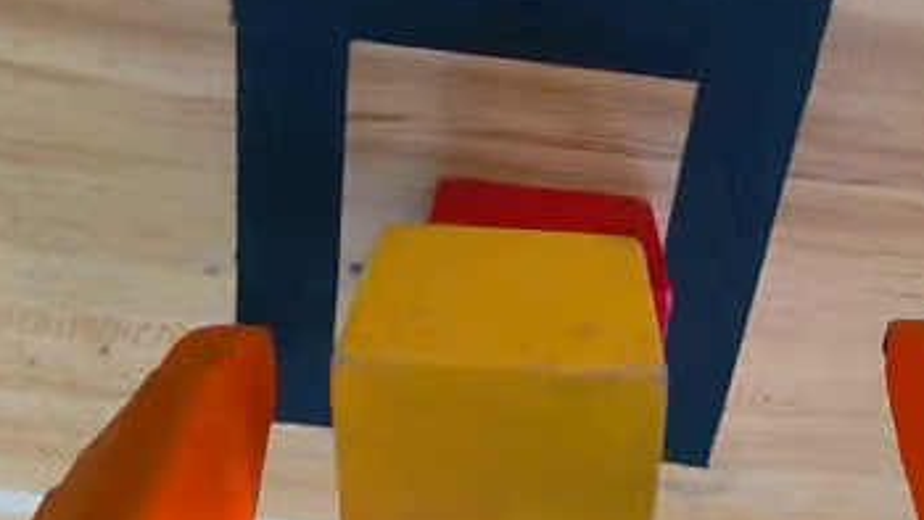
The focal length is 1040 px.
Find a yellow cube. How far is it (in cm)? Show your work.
Location: (497, 386)
Endpoints: (333, 413), (663, 417)
Size in the image = √((663 − 333)² + (417 − 413)²) = 330 px
Physical size ≈ 3.9 cm
Distance from the camera = focal length × physical size ÷ size in the image = 1040 × 3.9 ÷ 330 = 12.3 cm
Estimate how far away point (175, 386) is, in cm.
11.9
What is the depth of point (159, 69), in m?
0.185
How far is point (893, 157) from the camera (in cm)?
19.2
